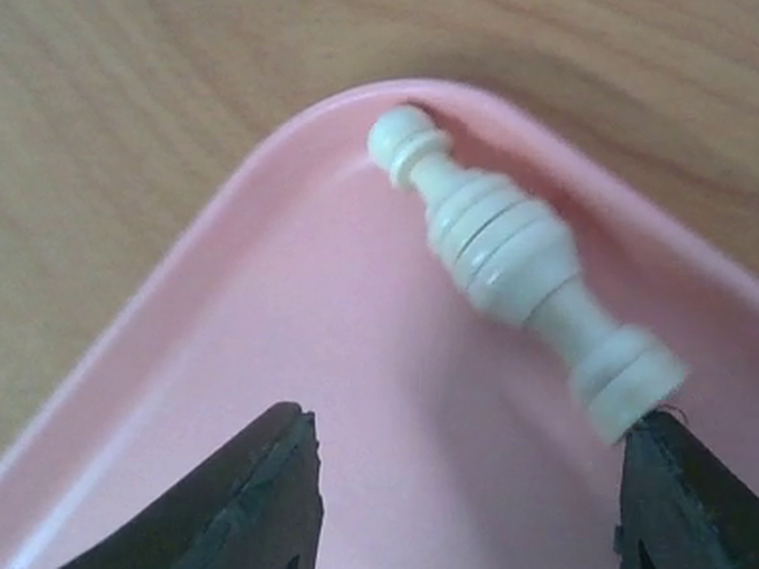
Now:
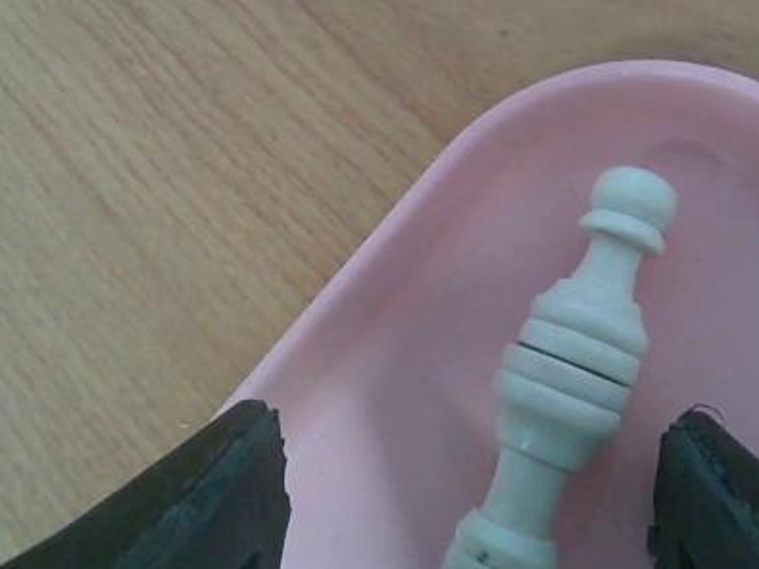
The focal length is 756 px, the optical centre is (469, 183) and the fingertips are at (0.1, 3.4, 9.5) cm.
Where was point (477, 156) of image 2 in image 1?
[281, 160]
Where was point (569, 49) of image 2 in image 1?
[378, 69]
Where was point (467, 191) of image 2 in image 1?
[274, 195]
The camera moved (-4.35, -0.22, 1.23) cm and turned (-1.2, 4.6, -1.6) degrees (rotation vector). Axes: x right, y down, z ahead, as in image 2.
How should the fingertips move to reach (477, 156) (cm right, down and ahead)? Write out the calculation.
Match in image 1: (281, 160)
Lens distortion: small
Corrected for the turn = (281, 160) rotated by (1.2, -4.6, 1.6) degrees = (216, 137)
Shift in x = 216 − 477 = -261 px
Pixels from centre = 216 − 469 = -253 px
Depth = (focal length × move right − pixels from centre × move ahead) / shift = (756 × (-4.35) − (-253) × 1.23) / (-261) = (-3288.6 − (-311.19)) / (-261) = -2977.41 / (-261) = 11.4 cm
Right of the camera = (x − centre x) × depth / focal length = (477 − 469) × 11.4 / 756 = 0.1 cm
Down from the camera = (y − centre y) × depth / focal length = (156 − 183) × 11.4 / 756 = -0.4 cm
Offset = (right, down, depth) − fingertips = (0.1, -0.4, 11.4) − (0.1, 3.4, 9.5) = (0.0, -3.8, 1.9) cm
Would the fingertips close on that exact spot? no
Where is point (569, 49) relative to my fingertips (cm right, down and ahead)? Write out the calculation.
Match in image 1: (378, 69)
Lens distortion: small
Corrected for the turn = (378, 69) rotated by (1.2, -4.6, 1.6) degrees = (319, 48)
Shift in x = 319 − 569 = -250 px
Pixels from centre = 319 − 469 = -150 px
Depth = (focal length × move right − pixels from centre × move ahead) / shift = (756 × (-4.35) − (-150) × 1.23) / (-250) = (-3288.6 − (-184.5)) / (-250) = -3104.1 / (-250) = 12.4 cm
Right of the camera = (x − centre x) × depth / focal length = (569 − 469) × 12.4 / 756 = 1.6 cm
Down from the camera = (y − centre y) × depth / focal length = (49 − 183) × 12.4 / 756 = -2.2 cm
Offset = (right, down, depth) − fingertips = (1.6, -2.2, 12.4) − (0.1, 3.4, 9.5) = (1.5, -5.6, 2.9) cm
Would the fingertips close on that exact spot? no
